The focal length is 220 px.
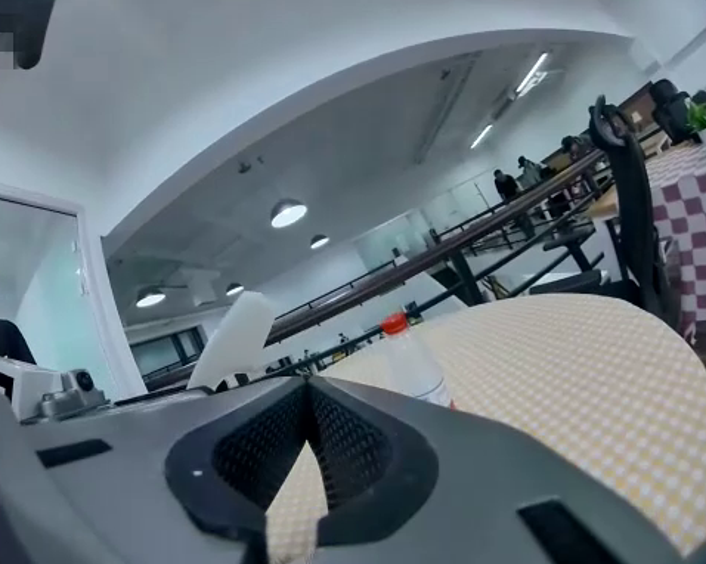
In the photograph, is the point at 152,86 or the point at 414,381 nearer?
the point at 414,381

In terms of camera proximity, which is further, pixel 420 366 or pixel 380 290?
pixel 380 290

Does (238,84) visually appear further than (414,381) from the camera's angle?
Yes

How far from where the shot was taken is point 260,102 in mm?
1026

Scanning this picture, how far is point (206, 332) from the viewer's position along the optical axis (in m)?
4.583

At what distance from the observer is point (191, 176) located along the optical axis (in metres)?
1.143

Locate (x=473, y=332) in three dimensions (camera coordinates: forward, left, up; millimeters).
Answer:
(605, -339, -142)

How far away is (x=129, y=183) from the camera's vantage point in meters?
1.050

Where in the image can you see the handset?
[231,334]

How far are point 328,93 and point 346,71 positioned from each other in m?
0.181

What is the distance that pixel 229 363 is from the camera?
0.124 meters

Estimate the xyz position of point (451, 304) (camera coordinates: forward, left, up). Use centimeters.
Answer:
(350.7, -155.9, -36.7)

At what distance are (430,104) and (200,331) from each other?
23.383 ft

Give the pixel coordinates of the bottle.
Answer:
(409, 353)

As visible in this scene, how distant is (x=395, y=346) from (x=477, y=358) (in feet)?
1.049

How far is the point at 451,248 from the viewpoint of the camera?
1064 millimetres

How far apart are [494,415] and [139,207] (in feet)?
6.510

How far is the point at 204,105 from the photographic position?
3.428 feet

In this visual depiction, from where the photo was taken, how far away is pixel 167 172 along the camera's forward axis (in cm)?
103.7
